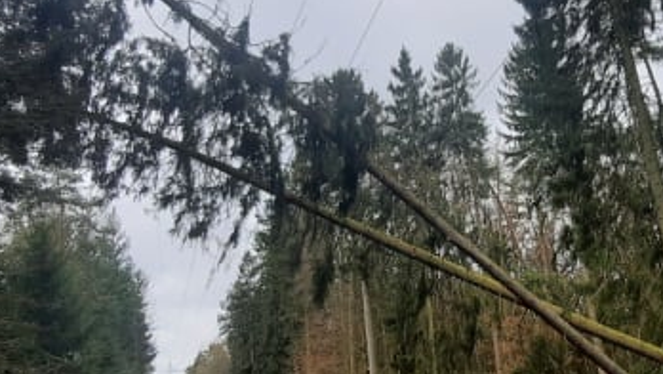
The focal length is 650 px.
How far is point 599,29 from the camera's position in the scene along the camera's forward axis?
508 inches

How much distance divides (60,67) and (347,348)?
33.1m

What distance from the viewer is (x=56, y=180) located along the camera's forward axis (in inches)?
390

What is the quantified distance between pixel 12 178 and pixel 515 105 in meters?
21.6

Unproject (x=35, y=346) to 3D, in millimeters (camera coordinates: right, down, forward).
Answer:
(-5479, 2977, 12075)

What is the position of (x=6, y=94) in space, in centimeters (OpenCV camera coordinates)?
(-380, -107, 780)

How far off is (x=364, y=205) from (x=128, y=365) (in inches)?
1271

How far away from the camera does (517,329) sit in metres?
12.8

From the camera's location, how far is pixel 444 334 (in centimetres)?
1025

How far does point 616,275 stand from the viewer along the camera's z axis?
44.1ft

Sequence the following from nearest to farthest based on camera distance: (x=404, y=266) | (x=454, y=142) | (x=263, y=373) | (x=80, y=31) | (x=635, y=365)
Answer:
(x=80, y=31)
(x=404, y=266)
(x=635, y=365)
(x=454, y=142)
(x=263, y=373)

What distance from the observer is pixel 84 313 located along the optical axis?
15.7m

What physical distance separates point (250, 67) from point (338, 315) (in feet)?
108

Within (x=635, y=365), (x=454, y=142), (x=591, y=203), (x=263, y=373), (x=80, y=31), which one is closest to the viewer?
(x=80, y=31)

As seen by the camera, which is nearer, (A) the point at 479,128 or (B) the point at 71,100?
(B) the point at 71,100

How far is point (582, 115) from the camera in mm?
12765

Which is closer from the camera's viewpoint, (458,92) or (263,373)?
(458,92)

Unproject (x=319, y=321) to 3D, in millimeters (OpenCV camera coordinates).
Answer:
(-729, 8807, 41708)

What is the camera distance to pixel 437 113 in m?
29.1

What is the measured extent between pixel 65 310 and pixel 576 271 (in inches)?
466

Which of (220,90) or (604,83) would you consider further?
(604,83)

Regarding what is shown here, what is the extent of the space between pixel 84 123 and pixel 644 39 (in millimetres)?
10504

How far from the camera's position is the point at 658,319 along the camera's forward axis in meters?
12.3
